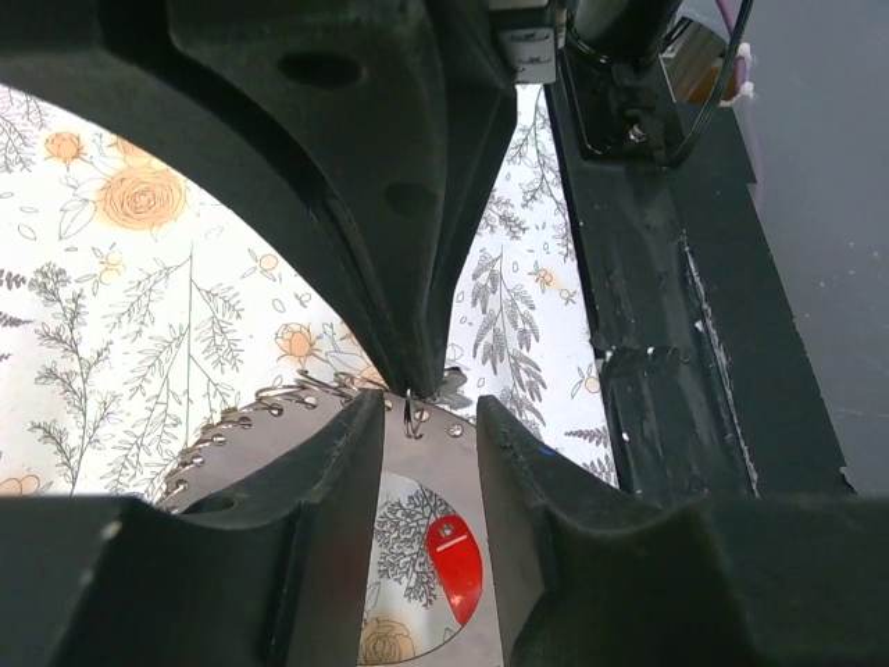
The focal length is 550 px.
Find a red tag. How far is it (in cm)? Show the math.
Pixel: (452, 545)
Endpoints: (440, 518), (476, 605)
Apparent size = √((476 - 440)² + (605 - 518)²) = 94 px
True size ≈ 3.8 cm
Distance from the camera = focal length × true size / apparent size = 550 × 3.8 / 94 = 22.2 cm
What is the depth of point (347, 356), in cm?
26.7
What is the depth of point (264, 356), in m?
0.262
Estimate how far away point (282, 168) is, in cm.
7.9
